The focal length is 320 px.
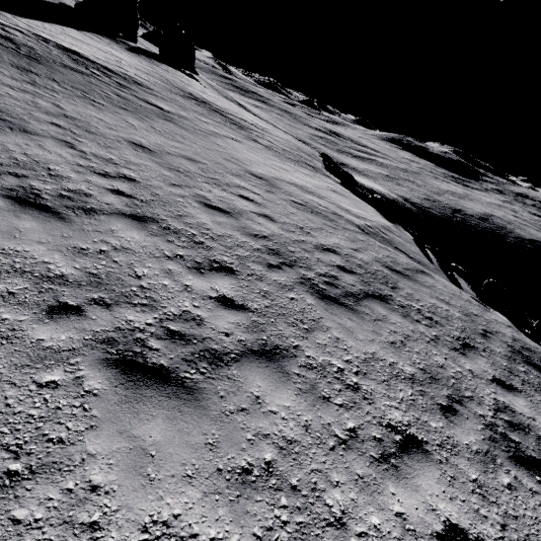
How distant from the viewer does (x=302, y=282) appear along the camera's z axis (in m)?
6.90

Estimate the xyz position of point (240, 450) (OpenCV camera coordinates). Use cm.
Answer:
(-32, 189, 327)

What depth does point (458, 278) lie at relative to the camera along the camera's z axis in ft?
50.3

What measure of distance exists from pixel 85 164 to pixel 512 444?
34.2ft

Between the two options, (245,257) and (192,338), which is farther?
(245,257)

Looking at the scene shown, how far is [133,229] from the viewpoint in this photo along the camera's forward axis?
6141mm

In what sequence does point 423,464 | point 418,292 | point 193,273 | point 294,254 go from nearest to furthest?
point 423,464, point 193,273, point 294,254, point 418,292

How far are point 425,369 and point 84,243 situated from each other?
21.0 ft

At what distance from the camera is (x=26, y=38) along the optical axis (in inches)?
658

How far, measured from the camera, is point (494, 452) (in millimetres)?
4690

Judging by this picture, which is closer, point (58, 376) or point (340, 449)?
point (58, 376)

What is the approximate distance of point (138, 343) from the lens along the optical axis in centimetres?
393

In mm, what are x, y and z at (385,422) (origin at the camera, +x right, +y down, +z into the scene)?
(1592, 2103, 4387)

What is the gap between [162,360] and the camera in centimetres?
384

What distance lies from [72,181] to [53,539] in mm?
6684

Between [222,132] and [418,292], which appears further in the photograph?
[222,132]

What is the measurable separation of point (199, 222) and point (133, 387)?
477 cm

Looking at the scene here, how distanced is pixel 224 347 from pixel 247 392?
761mm

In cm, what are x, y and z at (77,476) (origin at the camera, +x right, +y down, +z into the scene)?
(-161, 171, 257)

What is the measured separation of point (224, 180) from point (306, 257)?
16.0 ft

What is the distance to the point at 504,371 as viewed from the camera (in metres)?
6.96

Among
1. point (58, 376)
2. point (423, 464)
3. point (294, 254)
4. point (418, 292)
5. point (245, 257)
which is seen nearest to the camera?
point (58, 376)

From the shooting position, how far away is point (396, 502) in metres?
3.46
